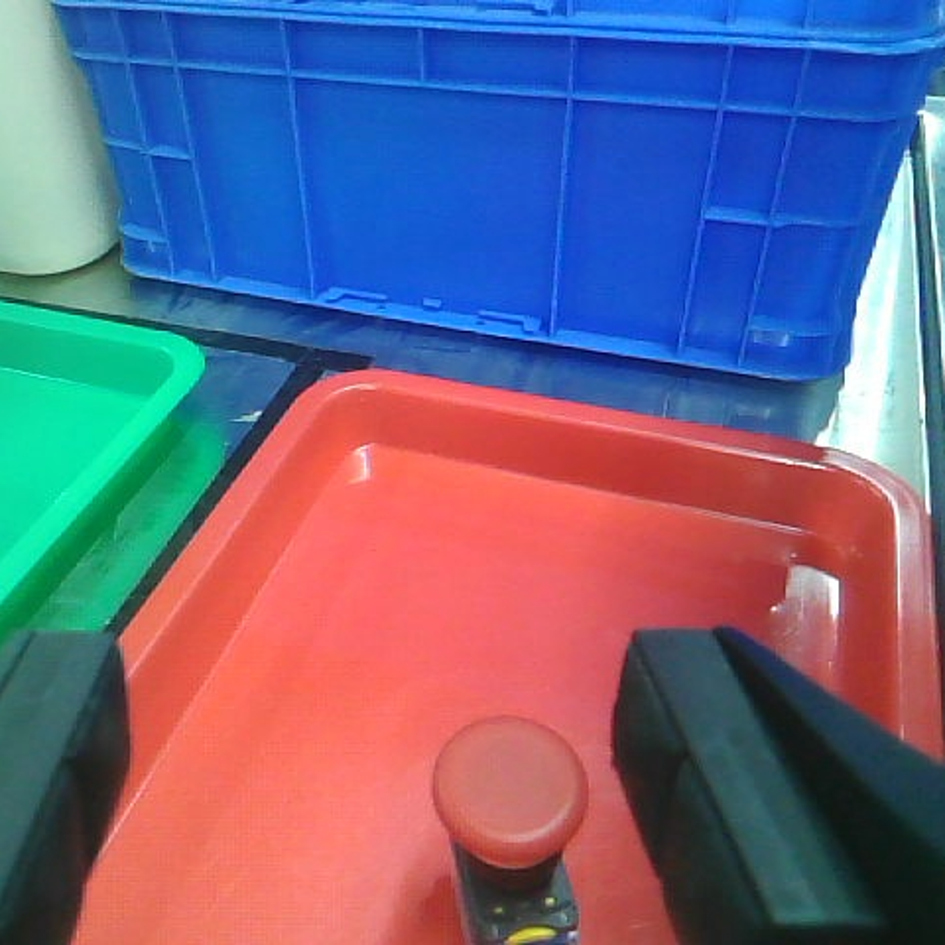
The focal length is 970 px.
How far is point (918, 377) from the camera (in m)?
0.468
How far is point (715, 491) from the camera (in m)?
0.405
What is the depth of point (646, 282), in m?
0.473
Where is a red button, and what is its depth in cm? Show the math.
Location: (508, 778)
Edge pixels: (446, 744), (572, 835)
Size in the image = sqrt((572 - 446)**2 + (835 - 744)**2) = 155 px
Physical size ~ 3.6 cm
Distance from the camera = focal length * physical size / size in the image = 970 * 3.6 / 155 = 22.5 cm
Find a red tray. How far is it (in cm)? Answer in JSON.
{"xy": [436, 556], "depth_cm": 40.1}
